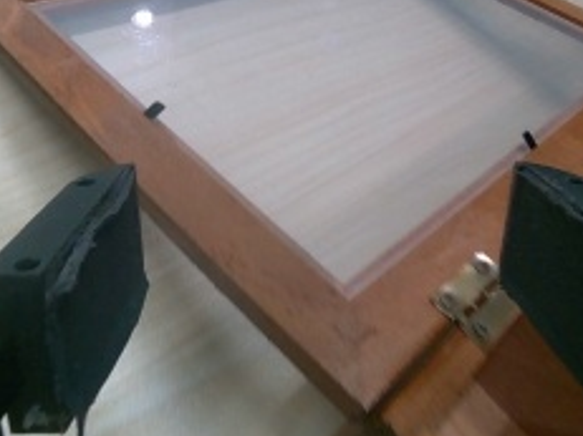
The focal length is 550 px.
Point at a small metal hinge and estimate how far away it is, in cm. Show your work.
Pixel: (473, 301)
Edges: (458, 277), (506, 325)
Size in pixels = √((506 - 458)² + (325 - 277)²) = 68 px
Actual size ≈ 1.5 cm
Depth = focal length × actual size / size in pixels = 550 × 1.5 / 68 = 12.1 cm
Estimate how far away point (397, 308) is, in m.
0.113
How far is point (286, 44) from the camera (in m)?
0.245
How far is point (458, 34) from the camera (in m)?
0.281
